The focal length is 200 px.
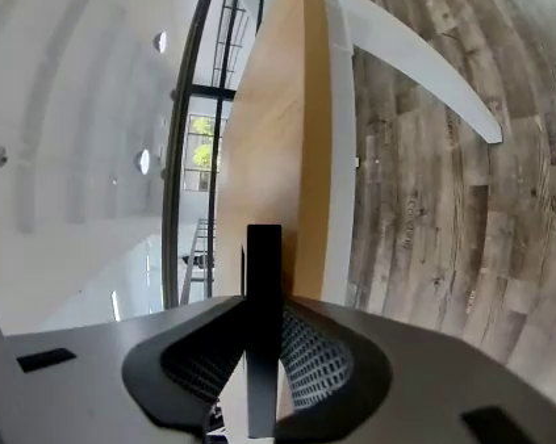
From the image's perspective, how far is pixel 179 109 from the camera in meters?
0.81

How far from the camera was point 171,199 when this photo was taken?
0.88m

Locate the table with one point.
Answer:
(289, 149)

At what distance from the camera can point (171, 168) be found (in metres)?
0.85

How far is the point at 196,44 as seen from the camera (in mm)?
790

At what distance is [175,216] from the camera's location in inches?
35.76

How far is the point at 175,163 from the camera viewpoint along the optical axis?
85.8 cm
